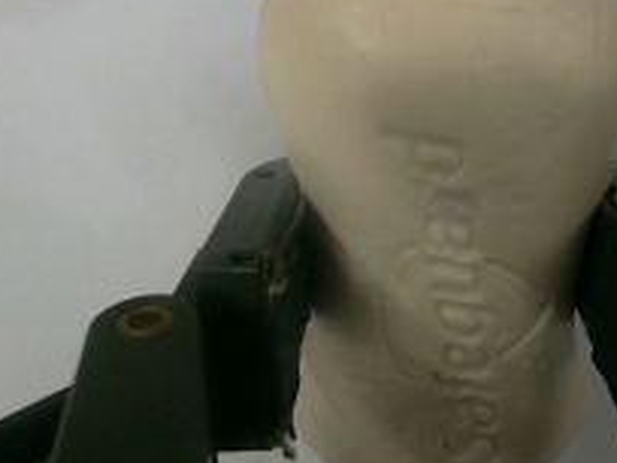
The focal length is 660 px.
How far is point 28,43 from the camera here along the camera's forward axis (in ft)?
0.561

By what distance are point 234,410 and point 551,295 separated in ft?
0.135

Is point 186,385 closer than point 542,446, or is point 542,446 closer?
point 186,385

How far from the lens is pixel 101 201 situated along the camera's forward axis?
16.7 centimetres

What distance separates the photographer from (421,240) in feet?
0.239

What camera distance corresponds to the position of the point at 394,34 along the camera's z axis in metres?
0.061

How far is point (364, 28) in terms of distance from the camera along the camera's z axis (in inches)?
2.45

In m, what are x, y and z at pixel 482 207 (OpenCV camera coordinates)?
(0.019, -0.003, 0.069)

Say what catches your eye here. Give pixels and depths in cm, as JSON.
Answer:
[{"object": "soap", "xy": [461, 228], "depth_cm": 7.1}]

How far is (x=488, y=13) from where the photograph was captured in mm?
59

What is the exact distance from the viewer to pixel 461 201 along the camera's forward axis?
69 mm

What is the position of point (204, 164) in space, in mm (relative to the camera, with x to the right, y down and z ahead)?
(-25, -17, 166)

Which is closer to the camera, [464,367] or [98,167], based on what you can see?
[464,367]

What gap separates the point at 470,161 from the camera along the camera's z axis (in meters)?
0.065

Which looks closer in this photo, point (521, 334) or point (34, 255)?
point (521, 334)

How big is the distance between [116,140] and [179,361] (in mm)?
116

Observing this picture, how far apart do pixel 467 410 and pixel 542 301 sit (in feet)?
0.060

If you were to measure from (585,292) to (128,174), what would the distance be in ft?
0.381
